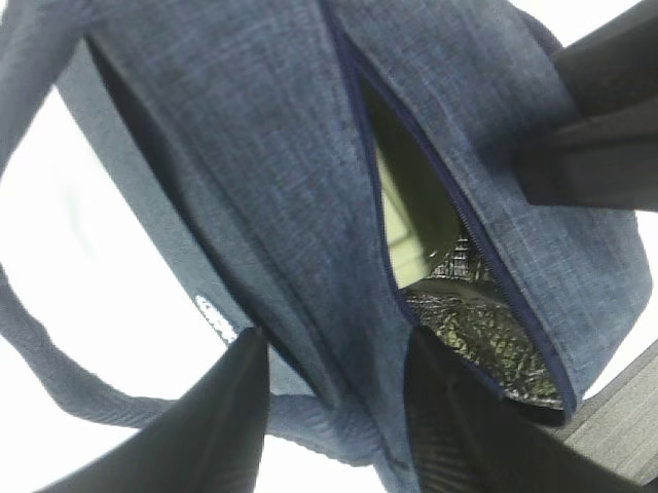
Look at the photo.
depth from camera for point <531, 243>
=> Around 10.8 centimetres.
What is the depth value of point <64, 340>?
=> Around 21.1 centimetres.
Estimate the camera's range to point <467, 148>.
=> Around 9.8 centimetres.
